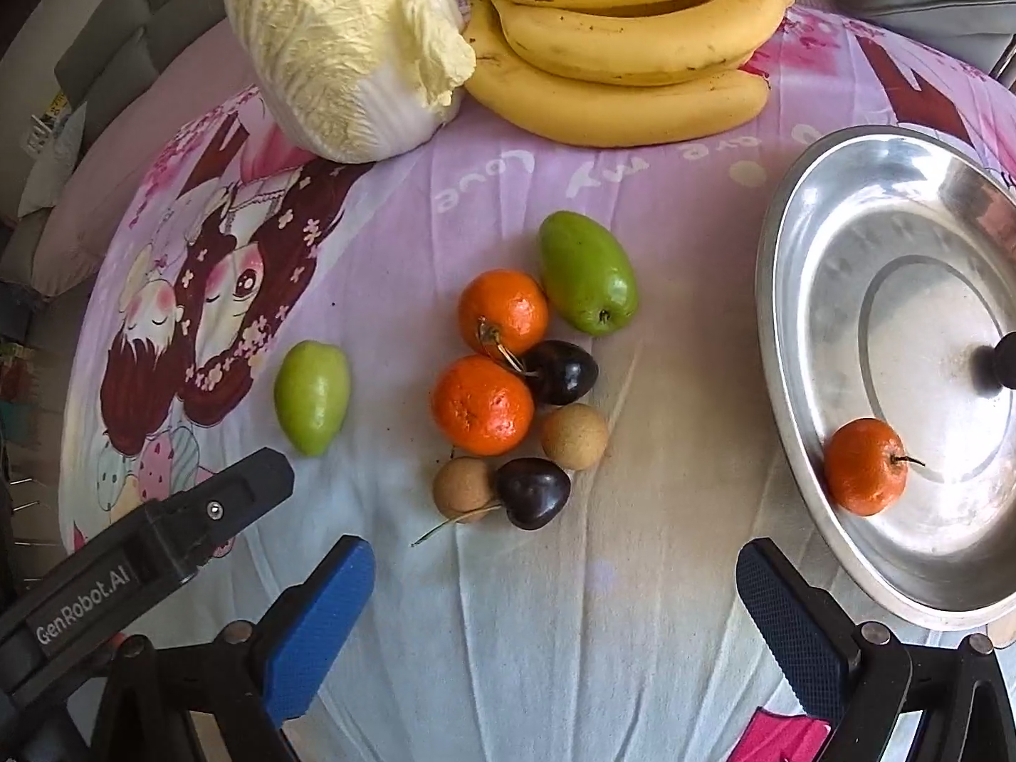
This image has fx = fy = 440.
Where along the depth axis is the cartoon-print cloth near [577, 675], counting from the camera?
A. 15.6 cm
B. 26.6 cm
A.
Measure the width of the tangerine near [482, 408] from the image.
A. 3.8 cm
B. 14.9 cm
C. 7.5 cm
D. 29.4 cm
A.
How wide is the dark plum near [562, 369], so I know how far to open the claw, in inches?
1.0 in
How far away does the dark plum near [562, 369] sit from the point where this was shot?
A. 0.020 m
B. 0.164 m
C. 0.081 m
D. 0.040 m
B.
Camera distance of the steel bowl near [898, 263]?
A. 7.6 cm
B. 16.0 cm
B.
